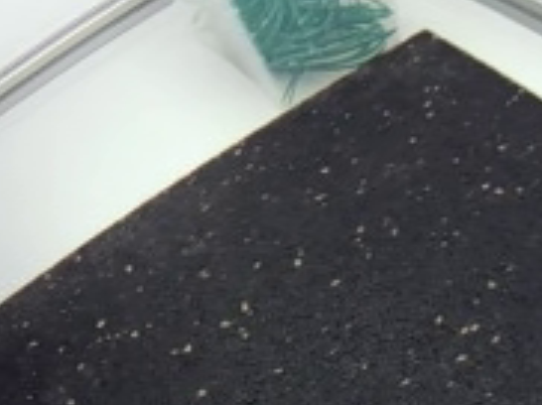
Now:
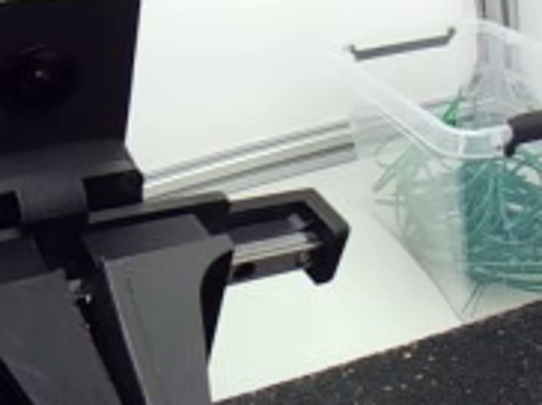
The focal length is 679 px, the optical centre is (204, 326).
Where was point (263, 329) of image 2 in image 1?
[123, 159]
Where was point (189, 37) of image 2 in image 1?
out of view
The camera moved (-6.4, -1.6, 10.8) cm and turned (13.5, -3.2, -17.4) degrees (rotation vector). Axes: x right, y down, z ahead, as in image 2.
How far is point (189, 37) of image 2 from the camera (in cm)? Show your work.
In image 1: out of view, so can't triangulate
Estimated depth ~ 71.3 cm
